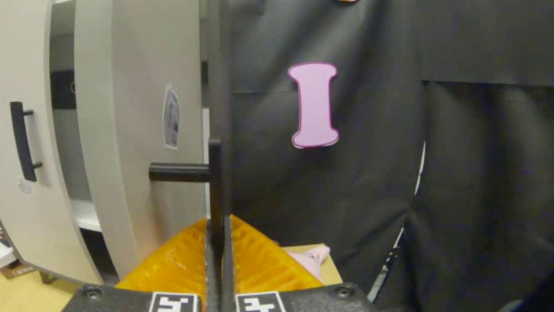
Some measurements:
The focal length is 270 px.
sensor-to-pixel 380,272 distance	50 inches
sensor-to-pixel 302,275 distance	4 inches
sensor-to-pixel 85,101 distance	3 inches
